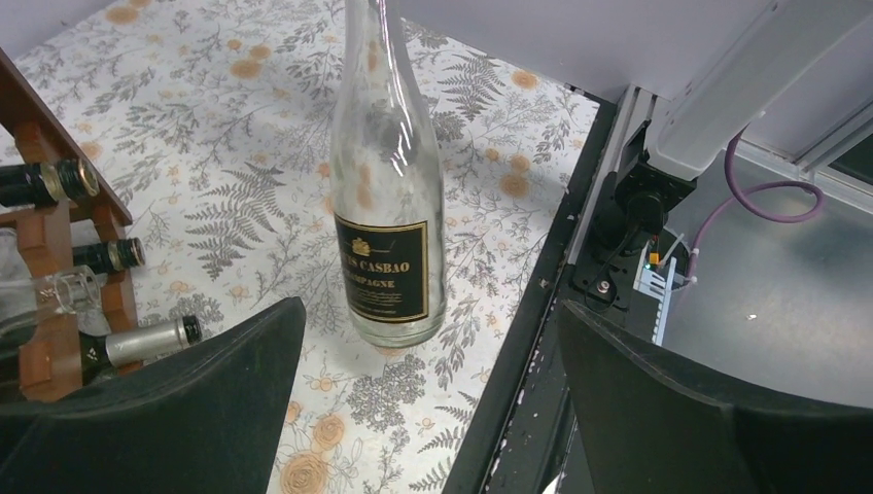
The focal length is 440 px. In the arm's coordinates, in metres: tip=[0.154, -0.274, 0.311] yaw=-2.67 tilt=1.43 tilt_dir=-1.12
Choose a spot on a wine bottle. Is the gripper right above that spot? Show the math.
Wine bottle: pixel (113, 256)
Spot straight below the gripper: (385, 446)
Error right in the image ~ -0.264 m
Error up in the image ~ 0.148 m
Image right, in the arm's axes = (cos(yaw), sin(yaw)) = (cos(-2.67), sin(-2.67)) = (-0.891, -0.454)
Image up, in the arm's axes = (-sin(yaw), cos(yaw)) = (0.454, -0.891)
Move = error right * image right + error up * image up = -0.264 * (-0.891, -0.454) + 0.148 * (0.454, -0.891) = (0.302, -0.012) m
Goal = tip + move = (0.154, -0.274) + (0.302, -0.012) = (0.456, -0.286) m
Distance to move = sqrt(0.302**2 + (-0.012)**2) = 0.302 m
Lined up (within 0.02 m)? 0.302 >= 0.02, so no
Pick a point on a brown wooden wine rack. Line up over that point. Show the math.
Brown wooden wine rack: pixel (49, 364)
Spot straight below the gripper: (385, 446)
Error right in the image ~ -0.213 m
Error up in the image ~ 0.020 m
Image right, in the arm's axes = (cos(yaw), sin(yaw)) = (cos(-2.67), sin(-2.67)) = (-0.891, -0.454)
Image up, in the arm's axes = (-sin(yaw), cos(yaw)) = (0.454, -0.891)
Move = error right * image right + error up * image up = -0.213 * (-0.891, -0.454) + 0.020 * (0.454, -0.891) = (0.199, 0.079) m
Goal = tip + move = (0.154, -0.274) + (0.199, 0.079) = (0.353, -0.195) m
Distance to move = sqrt(0.199**2 + 0.079**2) = 0.214 m
Lined up before moving (within 0.02 m)? 0.214 >= 0.02, so no
